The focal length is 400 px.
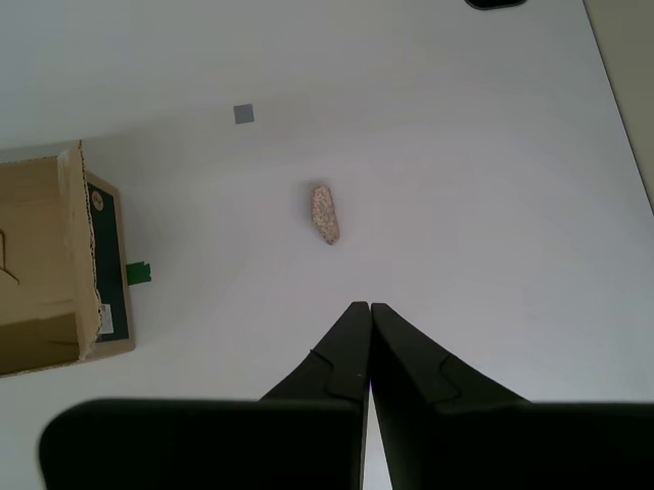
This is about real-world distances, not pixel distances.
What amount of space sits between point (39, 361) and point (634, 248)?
723mm

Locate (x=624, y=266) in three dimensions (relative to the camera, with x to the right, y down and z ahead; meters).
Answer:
(0.363, 0.027, 0.492)

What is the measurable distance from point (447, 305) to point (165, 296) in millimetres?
337

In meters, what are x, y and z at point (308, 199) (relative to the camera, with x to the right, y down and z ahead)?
(-0.033, -0.057, 0.494)

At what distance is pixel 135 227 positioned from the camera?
48.1 cm

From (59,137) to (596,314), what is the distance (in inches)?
27.62

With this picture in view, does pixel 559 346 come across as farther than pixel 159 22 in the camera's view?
No

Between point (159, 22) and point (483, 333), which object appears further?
point (159, 22)

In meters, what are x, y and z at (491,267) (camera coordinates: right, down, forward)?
(0.192, 0.028, 0.487)

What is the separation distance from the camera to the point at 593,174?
20.15 inches

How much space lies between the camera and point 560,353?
0.473 metres

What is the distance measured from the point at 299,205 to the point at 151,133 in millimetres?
211

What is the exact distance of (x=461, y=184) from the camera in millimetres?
504

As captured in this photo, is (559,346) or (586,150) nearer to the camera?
(559,346)

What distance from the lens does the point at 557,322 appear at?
18.84 inches

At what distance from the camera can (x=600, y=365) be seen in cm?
47.2

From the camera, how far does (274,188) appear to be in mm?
495

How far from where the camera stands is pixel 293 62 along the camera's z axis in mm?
523

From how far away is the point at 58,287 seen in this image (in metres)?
0.456

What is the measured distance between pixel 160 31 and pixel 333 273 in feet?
1.288

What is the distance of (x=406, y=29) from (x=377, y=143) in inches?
6.65
